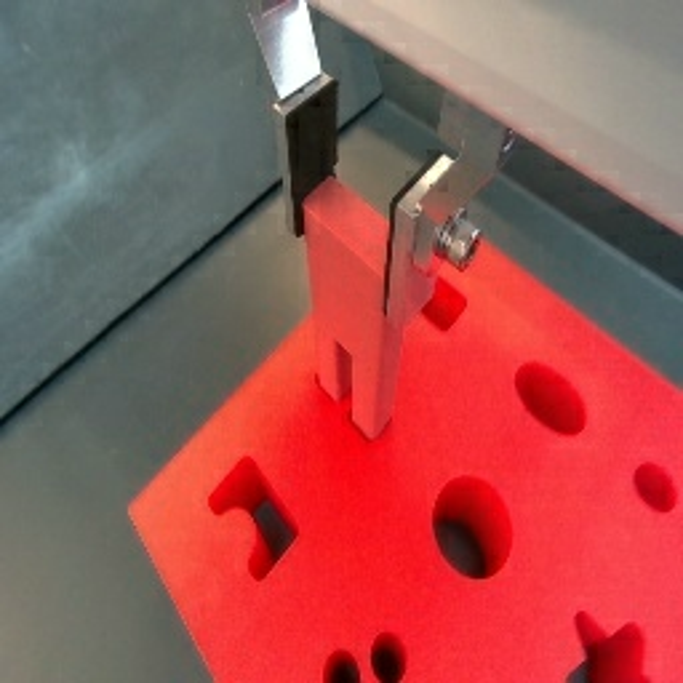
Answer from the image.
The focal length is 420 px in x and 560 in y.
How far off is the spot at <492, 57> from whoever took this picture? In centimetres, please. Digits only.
7.1
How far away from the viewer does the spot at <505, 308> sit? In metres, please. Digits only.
0.240
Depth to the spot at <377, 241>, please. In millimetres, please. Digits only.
136
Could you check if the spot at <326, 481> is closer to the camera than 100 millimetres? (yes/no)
No
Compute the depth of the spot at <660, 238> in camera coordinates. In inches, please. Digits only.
11.6
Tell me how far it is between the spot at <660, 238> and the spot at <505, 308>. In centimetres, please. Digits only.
15.1
